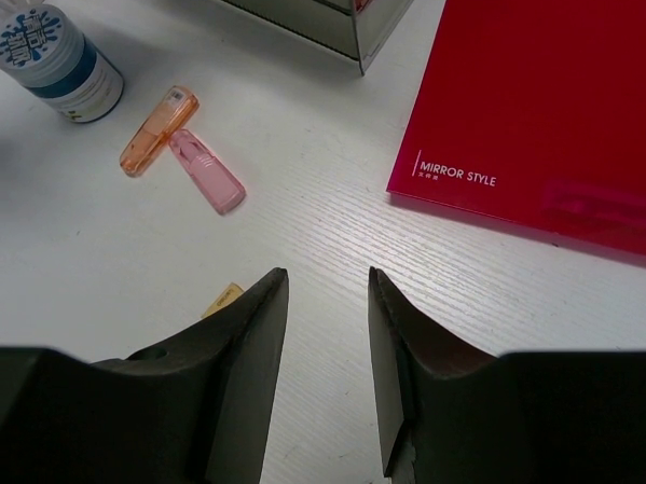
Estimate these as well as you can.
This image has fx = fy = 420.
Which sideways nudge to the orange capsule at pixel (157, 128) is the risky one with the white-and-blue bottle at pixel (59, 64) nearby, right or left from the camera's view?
Left.

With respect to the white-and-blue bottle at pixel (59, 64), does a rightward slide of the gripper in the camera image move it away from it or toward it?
Away from it.

